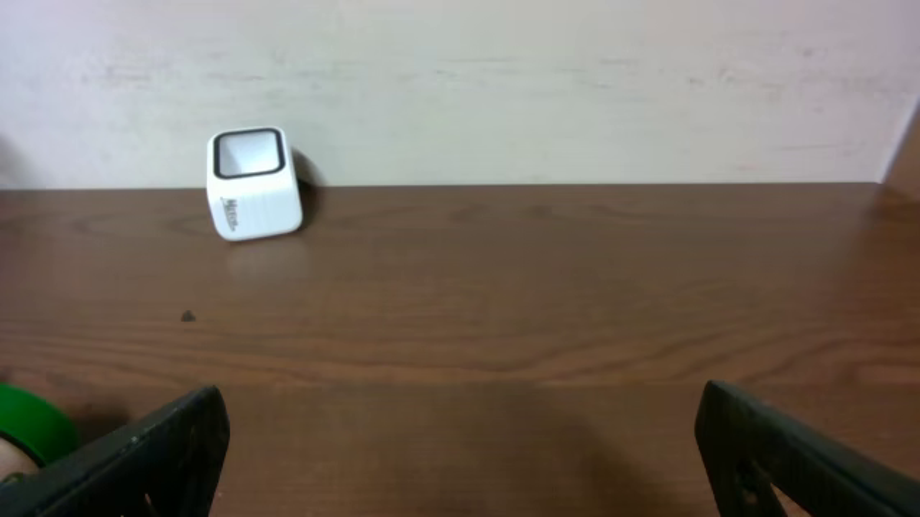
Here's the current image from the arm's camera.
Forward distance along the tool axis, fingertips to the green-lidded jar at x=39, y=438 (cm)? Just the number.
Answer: 10.1
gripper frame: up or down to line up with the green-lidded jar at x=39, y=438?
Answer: down
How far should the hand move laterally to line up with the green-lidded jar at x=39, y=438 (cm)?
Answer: left 21.1
